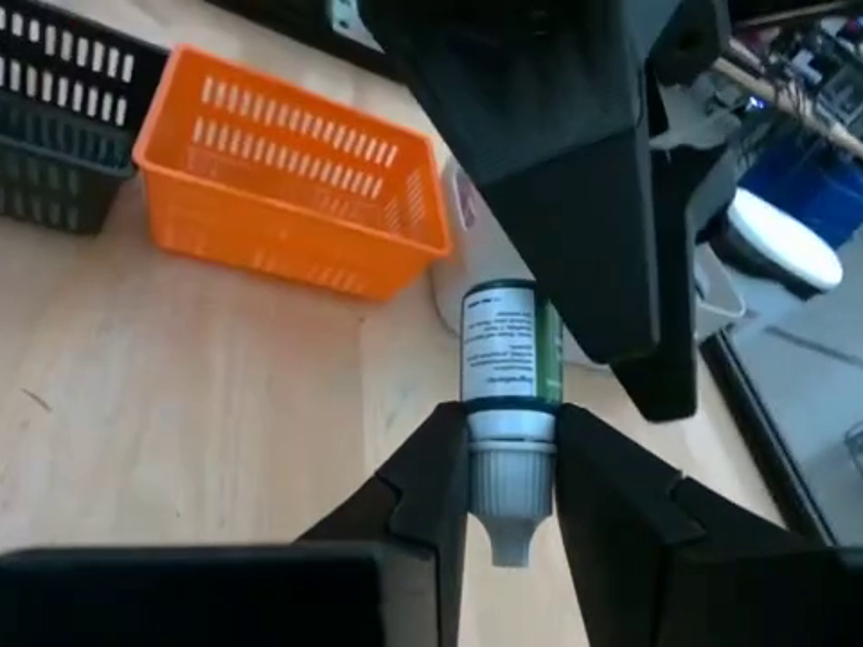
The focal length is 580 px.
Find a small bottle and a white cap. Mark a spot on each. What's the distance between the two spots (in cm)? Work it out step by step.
Small bottle: pixel (509, 326), depth: about 10.3 cm
White cap: pixel (513, 477), depth: about 9.6 cm
Difference across the image: about 2.5 cm
Depth difference = 10.3 - 9.6 = 0.7 cm
Distance = sqrt(difference across the image^2 + depth difference^2) = sqrt(2.5^2 + 0.7^2) = 2.6 cm
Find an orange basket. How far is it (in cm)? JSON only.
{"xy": [293, 187], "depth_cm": 36.1}
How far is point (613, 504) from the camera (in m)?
0.071
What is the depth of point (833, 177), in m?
2.615
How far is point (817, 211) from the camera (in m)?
2.629
